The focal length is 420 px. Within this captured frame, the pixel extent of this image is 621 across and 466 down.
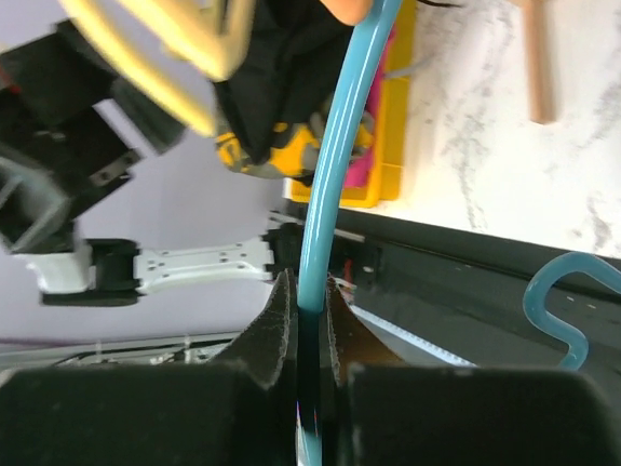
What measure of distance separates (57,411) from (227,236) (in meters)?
0.942

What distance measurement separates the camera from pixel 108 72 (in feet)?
0.862

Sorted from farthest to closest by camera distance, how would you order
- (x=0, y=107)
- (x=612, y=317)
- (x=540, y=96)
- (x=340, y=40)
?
(x=340, y=40), (x=540, y=96), (x=612, y=317), (x=0, y=107)

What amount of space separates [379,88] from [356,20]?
503mm

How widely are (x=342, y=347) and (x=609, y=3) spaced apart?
0.470 meters

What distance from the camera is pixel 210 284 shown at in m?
0.945

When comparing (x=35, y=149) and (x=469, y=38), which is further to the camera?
(x=469, y=38)

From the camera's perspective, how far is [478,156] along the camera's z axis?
0.506m

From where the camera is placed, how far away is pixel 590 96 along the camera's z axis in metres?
0.397

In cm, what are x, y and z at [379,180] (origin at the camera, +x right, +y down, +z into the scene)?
(9.6, -7.3, 58.3)

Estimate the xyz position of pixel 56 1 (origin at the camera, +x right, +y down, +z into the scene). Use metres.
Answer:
(-0.444, -0.404, 0.730)

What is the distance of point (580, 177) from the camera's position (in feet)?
1.322

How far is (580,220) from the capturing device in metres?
0.402

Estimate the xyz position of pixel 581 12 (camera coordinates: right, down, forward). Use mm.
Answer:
(268, -218, 406)

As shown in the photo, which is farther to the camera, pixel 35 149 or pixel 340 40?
pixel 340 40

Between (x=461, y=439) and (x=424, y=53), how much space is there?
0.637 meters

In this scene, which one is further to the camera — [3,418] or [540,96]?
[540,96]

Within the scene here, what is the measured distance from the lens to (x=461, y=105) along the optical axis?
529 millimetres

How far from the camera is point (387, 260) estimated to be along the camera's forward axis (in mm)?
637

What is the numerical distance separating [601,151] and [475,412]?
45.0cm

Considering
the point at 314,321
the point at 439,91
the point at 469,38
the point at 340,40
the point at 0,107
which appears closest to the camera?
the point at 314,321

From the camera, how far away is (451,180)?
0.539 m

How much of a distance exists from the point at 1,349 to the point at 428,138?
2.711 feet
